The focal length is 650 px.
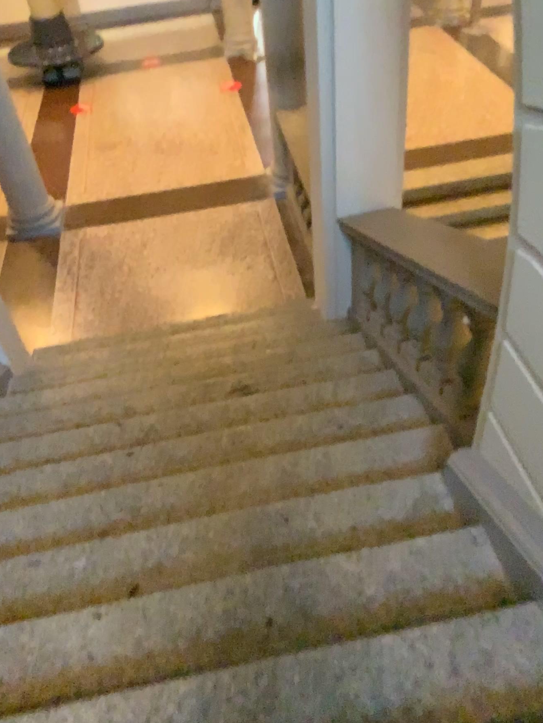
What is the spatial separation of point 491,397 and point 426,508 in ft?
1.88

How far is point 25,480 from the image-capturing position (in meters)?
3.04

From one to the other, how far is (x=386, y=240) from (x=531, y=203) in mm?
1631

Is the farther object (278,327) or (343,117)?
(278,327)

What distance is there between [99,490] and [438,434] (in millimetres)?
1471

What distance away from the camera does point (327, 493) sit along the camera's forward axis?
2541 millimetres

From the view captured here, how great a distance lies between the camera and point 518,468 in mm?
1831

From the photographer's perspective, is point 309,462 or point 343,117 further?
point 343,117

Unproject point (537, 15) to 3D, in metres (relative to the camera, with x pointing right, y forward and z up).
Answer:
(0.55, 1.32, 0.71)

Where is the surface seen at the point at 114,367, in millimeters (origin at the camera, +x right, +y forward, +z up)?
(-1075, 4500, -37)

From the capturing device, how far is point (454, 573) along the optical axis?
199 centimetres

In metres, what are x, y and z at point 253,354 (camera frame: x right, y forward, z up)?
(-0.12, 4.29, 0.05)

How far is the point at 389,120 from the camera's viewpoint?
3.56 m

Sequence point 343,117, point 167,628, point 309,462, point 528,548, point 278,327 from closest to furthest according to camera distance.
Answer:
point 528,548 < point 167,628 < point 309,462 < point 343,117 < point 278,327

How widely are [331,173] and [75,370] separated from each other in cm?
223

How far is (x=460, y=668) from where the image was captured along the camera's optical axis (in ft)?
5.38

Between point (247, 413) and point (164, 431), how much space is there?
0.44 m

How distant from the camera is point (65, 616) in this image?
2049 mm

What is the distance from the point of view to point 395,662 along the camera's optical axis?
1.68m

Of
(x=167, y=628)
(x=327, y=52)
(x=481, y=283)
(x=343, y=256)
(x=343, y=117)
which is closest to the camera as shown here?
(x=167, y=628)

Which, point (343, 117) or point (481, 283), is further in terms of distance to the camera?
point (343, 117)

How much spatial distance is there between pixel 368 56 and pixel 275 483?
7.30 feet

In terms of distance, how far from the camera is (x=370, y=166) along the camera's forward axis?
3671mm
